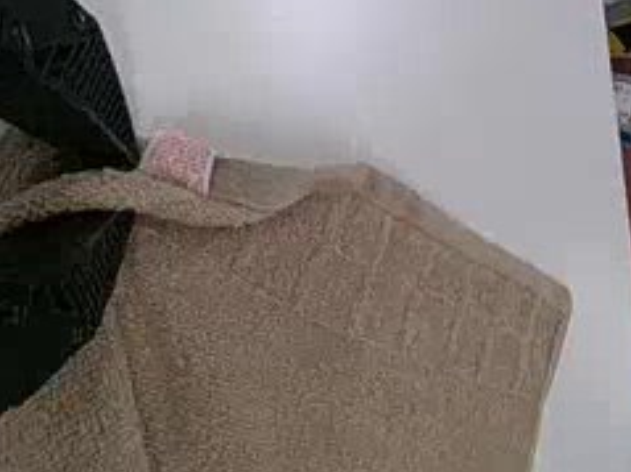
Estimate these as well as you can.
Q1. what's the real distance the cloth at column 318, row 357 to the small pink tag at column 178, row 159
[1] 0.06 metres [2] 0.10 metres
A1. [2]

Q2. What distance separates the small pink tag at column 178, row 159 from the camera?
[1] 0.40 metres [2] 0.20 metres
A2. [2]

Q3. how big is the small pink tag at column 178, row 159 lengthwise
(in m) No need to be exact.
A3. 0.02 metres

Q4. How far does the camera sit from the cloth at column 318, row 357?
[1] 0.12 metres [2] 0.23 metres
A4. [2]

